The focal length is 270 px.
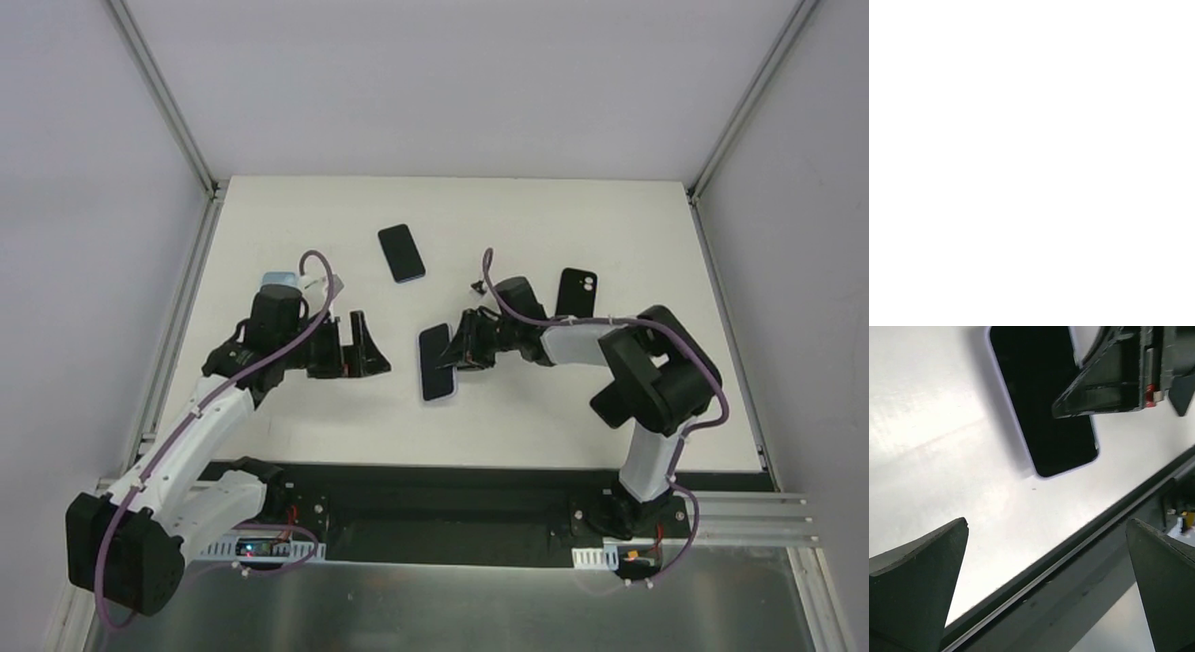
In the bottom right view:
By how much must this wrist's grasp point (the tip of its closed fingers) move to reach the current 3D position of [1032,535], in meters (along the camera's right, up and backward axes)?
(-0.007, -0.035, -0.166)

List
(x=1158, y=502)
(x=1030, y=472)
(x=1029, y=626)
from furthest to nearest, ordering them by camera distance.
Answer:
(x=1158, y=502), (x=1029, y=626), (x=1030, y=472)

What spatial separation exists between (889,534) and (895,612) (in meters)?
0.163

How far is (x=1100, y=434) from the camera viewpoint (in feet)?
1.169

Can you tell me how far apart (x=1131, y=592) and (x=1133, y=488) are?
0.187m

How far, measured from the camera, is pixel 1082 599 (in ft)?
1.240

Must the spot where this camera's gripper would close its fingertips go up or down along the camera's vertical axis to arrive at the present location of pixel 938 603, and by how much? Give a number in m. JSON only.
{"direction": "down", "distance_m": 0.028}

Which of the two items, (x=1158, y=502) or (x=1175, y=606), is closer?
(x=1175, y=606)

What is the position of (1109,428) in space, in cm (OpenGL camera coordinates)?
(10.7, 8.4, -36.4)

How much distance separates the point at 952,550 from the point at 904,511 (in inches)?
4.89

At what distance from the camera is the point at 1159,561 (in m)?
0.102

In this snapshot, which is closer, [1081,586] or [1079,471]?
[1079,471]

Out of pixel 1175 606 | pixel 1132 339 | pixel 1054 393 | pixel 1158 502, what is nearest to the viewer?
pixel 1175 606

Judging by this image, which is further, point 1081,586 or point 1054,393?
point 1081,586

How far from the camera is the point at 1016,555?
1.003 feet

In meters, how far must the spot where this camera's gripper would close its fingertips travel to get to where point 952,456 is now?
0.136

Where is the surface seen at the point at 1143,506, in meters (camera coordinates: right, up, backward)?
(0.190, -0.030, -0.441)

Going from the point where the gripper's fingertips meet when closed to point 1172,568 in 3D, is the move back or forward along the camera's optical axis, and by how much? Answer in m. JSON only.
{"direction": "back", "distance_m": 0.058}

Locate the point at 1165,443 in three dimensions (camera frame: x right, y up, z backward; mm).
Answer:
(238, 81, -461)

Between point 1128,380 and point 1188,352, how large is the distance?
53 mm

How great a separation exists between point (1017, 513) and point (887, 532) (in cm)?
12.6

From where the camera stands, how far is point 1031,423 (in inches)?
9.98

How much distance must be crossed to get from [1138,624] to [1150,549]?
18.67 inches

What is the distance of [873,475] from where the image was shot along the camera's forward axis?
214 millimetres

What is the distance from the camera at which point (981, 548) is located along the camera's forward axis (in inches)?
10.94

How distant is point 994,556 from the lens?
28.8 cm

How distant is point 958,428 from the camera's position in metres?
0.246
